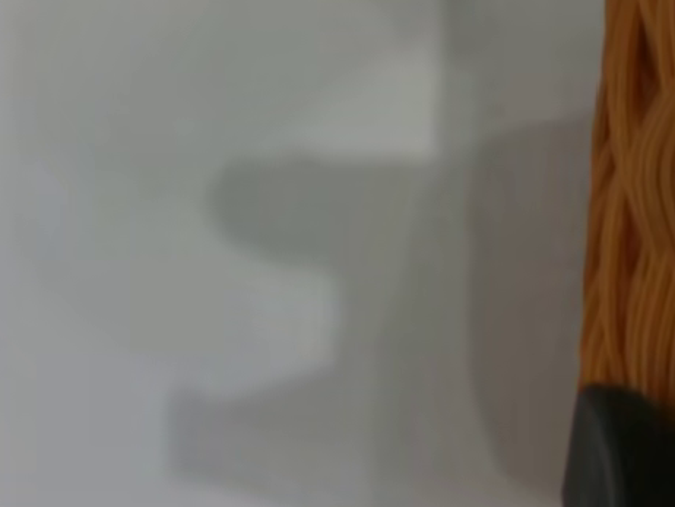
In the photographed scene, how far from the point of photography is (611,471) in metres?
0.10

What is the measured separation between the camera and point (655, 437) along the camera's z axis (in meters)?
0.11

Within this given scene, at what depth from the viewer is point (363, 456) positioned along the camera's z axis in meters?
0.26

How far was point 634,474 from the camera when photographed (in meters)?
0.10

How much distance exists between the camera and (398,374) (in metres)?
0.26

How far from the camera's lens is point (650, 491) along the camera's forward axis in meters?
0.10

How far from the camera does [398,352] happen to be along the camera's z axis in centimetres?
26.0

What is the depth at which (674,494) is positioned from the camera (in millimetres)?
99

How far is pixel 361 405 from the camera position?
261 mm
